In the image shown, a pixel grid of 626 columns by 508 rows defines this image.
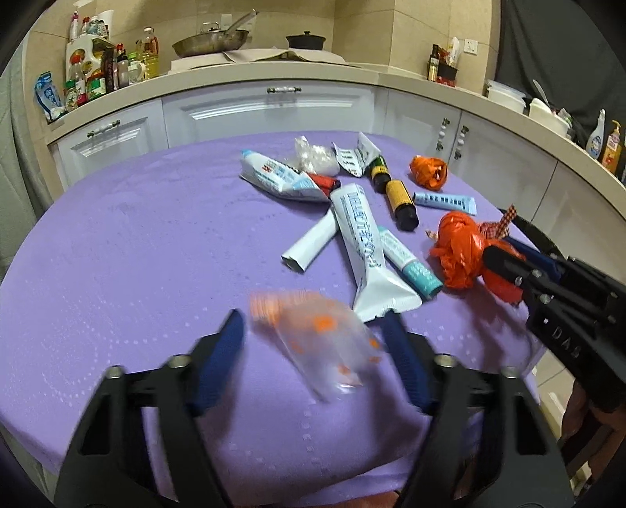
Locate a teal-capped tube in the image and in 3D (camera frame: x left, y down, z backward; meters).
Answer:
(407, 262), at (-0.071, 0.008, -0.176)

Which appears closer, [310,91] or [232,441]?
[232,441]

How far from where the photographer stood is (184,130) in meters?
0.606

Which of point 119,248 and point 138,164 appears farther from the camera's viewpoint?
point 138,164

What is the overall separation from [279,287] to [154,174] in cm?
30.7

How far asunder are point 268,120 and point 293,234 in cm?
68.1

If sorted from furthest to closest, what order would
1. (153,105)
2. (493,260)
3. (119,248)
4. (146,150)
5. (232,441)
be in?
(146,150) → (153,105) → (119,248) → (493,260) → (232,441)

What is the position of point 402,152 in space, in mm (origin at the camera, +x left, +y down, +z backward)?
(-165, -189, -411)

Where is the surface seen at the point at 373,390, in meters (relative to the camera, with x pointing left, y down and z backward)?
(-0.032, 0.076, -0.114)

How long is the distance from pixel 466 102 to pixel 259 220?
0.711 metres

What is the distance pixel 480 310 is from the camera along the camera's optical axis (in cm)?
15.6

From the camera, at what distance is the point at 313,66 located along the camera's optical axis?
63.9 cm

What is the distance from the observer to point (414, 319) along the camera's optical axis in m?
0.151

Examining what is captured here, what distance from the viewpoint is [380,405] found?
0.108 m

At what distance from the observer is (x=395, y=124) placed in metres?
0.825

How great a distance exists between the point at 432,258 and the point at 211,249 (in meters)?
0.191

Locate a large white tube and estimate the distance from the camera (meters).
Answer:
(364, 242), 0.163 meters

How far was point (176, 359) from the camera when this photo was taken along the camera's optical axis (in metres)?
0.071

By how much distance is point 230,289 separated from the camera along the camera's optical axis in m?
0.161
